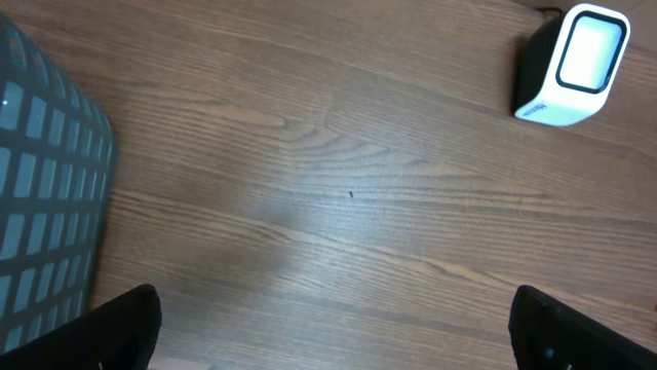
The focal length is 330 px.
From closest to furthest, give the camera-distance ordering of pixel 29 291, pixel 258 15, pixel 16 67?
pixel 16 67 < pixel 29 291 < pixel 258 15

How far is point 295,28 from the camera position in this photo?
404 mm

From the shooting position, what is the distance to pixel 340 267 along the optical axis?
1.275 feet

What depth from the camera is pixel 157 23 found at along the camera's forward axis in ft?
1.23

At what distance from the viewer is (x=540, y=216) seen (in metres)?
0.44

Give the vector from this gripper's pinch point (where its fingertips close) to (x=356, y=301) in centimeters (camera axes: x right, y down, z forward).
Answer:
(3.1, 10.1, 29.4)

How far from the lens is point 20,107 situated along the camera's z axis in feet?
0.60

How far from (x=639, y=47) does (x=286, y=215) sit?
22.64 inches

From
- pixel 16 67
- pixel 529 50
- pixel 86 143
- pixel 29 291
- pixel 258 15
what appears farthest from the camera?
pixel 529 50

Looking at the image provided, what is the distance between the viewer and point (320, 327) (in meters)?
0.38

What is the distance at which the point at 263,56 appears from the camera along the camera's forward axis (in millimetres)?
394

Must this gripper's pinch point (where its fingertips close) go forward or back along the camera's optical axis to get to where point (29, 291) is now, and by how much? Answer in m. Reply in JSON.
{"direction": "forward", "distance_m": 0.121}

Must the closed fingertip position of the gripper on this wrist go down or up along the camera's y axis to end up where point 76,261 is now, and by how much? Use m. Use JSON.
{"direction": "down", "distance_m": 0.031}

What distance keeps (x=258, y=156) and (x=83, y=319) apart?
0.32 m

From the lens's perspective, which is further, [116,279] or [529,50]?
[529,50]

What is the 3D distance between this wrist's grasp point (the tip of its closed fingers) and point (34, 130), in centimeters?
21.6

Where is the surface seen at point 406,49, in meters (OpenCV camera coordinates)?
(0.097, -0.176, 0.428)

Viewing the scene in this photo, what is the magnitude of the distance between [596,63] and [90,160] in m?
0.54

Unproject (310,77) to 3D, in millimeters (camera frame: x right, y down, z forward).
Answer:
(-25, -131, 402)

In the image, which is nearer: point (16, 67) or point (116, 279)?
point (16, 67)

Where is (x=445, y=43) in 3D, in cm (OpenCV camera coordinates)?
(15.1, -18.9, 43.9)

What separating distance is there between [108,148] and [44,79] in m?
0.12

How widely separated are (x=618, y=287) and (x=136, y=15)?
70.6 cm

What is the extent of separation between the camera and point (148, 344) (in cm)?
8.8

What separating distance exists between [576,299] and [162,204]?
535 millimetres

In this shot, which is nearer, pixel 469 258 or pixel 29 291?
pixel 29 291

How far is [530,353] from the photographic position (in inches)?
3.31
